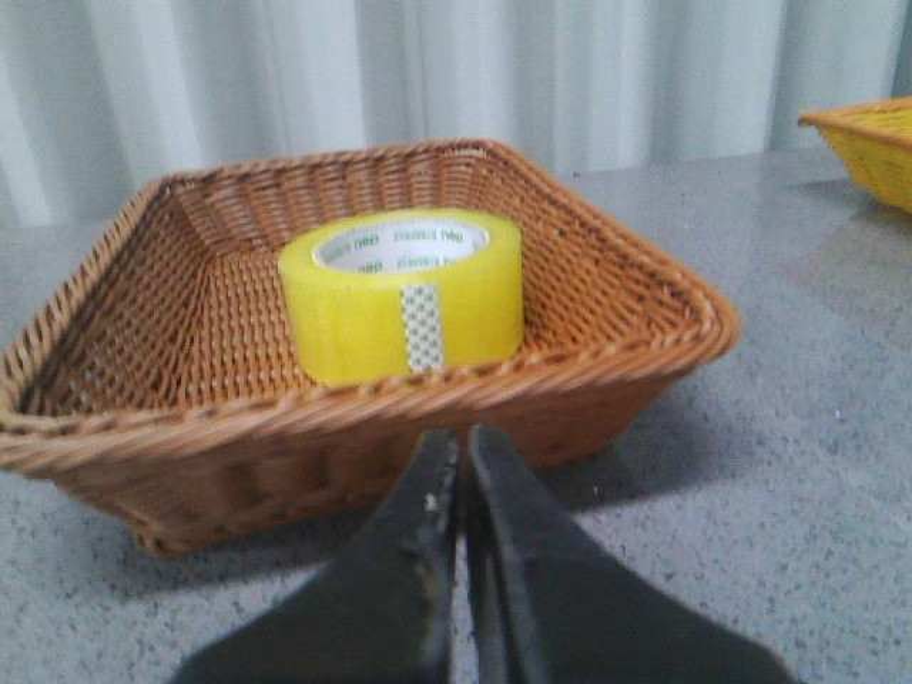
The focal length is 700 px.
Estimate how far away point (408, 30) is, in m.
0.65
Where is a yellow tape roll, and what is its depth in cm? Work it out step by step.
Location: (409, 291)
Edge pixels: (288, 309), (521, 273)
Span in pixels = √((521 - 288)² + (309 - 273)²) = 236 px
True span ≈ 10.3 cm
Distance = focal length × true span / span in pixels = 700 × 10.3 / 236 = 30.6 cm
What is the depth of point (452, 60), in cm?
65.9
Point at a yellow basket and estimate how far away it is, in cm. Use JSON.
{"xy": [869, 136], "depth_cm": 47.2}
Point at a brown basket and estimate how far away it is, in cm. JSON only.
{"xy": [157, 395], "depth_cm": 29.4}
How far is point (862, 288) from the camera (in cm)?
40.4
